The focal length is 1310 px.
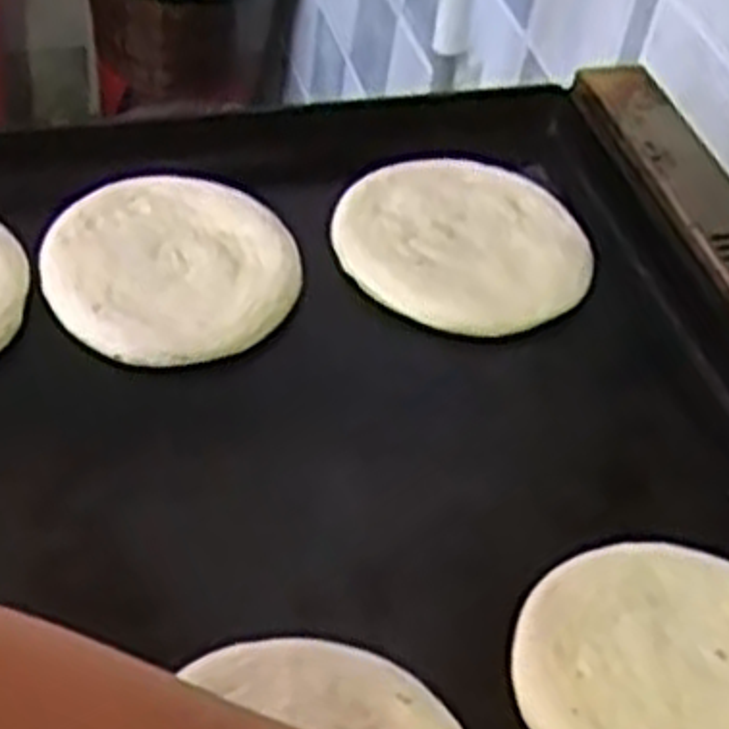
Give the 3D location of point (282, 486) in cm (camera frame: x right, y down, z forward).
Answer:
(-3.6, 5.4, 57.7)

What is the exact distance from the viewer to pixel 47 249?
2.141 ft

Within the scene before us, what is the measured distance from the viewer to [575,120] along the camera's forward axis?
784 mm

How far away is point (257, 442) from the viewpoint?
59.4 cm

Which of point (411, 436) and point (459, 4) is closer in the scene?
point (411, 436)

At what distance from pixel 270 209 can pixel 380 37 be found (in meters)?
0.881

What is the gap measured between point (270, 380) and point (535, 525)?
13.9 centimetres

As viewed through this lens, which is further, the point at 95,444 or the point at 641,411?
the point at 641,411

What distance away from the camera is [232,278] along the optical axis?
0.653 m

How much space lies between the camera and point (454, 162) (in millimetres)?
736

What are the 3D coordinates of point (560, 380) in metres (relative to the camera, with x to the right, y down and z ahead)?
(0.095, 0.008, 0.657)

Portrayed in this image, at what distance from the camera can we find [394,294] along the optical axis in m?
0.662

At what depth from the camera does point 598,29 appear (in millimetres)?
1059

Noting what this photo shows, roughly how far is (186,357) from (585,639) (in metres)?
0.225

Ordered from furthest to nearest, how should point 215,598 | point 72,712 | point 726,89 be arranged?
point 726,89, point 215,598, point 72,712

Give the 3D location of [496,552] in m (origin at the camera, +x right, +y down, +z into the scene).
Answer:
(0.057, 0.082, 0.572)

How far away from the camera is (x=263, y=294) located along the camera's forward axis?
2.130ft

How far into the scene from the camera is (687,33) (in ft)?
3.112

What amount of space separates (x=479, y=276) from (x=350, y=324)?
74 millimetres

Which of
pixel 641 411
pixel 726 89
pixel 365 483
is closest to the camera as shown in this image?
pixel 365 483

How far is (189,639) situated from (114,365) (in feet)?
0.524

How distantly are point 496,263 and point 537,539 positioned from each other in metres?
0.159

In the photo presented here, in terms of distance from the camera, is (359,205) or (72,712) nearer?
(72,712)
